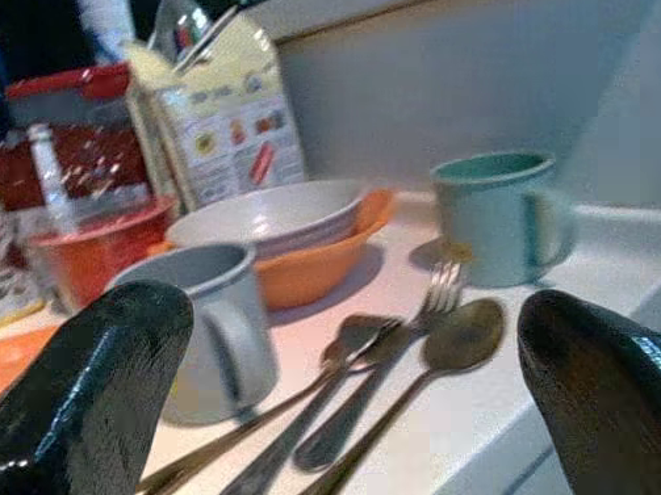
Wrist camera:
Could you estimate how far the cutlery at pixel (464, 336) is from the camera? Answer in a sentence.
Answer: The depth is 30.9 cm.
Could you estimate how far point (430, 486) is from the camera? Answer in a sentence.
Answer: The depth is 22.3 cm.
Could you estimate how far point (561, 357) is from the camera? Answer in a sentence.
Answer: The depth is 8.7 cm.
